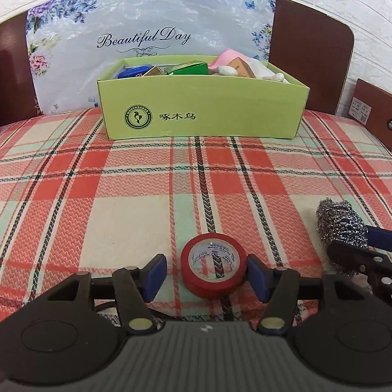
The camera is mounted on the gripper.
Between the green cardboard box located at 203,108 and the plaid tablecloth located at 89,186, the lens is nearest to the plaid tablecloth.
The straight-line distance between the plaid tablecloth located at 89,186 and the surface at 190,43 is 310 millimeters.
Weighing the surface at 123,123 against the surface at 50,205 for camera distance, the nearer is the surface at 50,205.
